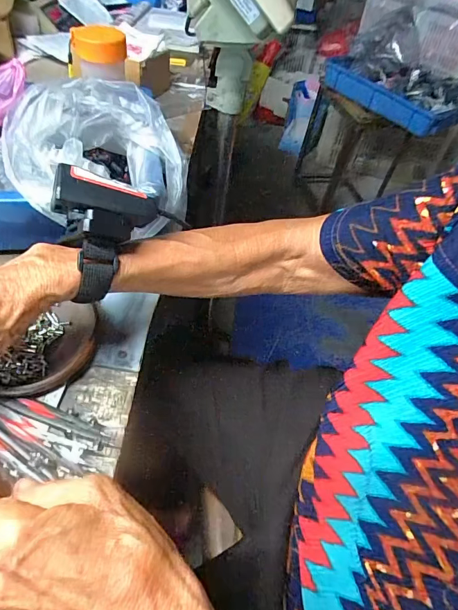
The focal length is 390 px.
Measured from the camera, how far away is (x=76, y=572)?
6.39 inches

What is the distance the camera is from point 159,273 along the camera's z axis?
293 millimetres

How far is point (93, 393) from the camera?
1.039 ft

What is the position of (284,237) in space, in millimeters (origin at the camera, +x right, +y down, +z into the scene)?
(42, -55, 311)

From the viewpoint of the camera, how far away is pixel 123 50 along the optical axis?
534mm

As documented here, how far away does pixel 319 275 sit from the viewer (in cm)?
31.5

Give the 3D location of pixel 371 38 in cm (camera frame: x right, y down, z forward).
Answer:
(43.8, -83.9, 123.3)

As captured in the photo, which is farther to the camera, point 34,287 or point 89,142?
point 89,142

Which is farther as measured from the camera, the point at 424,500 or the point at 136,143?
the point at 136,143

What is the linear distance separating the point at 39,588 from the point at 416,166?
210.7 cm

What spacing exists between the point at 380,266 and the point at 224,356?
304mm

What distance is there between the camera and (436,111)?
1171 mm

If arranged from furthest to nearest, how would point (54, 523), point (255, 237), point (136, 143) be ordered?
point (136, 143)
point (255, 237)
point (54, 523)

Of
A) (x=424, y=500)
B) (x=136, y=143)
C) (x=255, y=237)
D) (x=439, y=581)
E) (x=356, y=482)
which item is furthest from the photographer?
(x=136, y=143)

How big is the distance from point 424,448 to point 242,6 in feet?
1.771

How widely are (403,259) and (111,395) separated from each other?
239 millimetres

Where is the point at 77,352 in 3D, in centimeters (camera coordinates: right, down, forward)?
(-12.7, 3.9, 32.1)

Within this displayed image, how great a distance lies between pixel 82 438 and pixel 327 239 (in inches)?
9.11

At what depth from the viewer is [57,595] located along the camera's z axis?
0.161 metres

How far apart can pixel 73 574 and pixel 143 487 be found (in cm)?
32.5

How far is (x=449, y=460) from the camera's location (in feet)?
0.741

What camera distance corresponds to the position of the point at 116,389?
0.323m

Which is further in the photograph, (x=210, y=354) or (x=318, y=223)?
(x=210, y=354)
